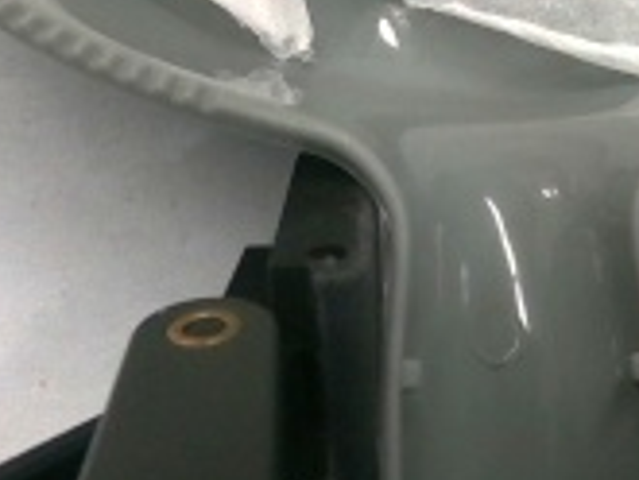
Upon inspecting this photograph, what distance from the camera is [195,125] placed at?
123 mm

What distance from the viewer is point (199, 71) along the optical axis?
108 millimetres

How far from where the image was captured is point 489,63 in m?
0.11

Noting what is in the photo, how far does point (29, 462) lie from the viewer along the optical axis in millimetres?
75

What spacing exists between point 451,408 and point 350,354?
0.01 metres

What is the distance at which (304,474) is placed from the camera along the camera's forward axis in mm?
84

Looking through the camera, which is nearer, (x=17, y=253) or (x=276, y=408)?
(x=276, y=408)

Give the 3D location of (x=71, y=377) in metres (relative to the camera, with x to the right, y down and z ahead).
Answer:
(-0.032, 0.018, 0.114)

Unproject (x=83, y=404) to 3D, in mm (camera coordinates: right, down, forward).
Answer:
(-30, 21, 114)

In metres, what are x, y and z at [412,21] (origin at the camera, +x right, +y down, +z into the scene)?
(0.013, -0.029, 0.112)

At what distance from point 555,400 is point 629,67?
48 millimetres

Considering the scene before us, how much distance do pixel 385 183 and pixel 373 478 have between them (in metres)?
0.03

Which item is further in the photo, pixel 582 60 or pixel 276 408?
pixel 582 60

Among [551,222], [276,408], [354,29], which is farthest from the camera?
[354,29]

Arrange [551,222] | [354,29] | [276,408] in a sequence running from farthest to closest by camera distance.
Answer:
[354,29] > [551,222] > [276,408]

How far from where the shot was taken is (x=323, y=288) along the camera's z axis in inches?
3.14

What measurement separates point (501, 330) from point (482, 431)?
0.036 feet

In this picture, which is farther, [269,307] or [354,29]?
[354,29]

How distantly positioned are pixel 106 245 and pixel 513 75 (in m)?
0.06

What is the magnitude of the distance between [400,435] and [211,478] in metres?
0.03

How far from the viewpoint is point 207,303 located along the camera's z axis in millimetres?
83

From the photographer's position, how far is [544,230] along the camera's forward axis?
0.09 metres

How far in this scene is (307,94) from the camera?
10.9 centimetres
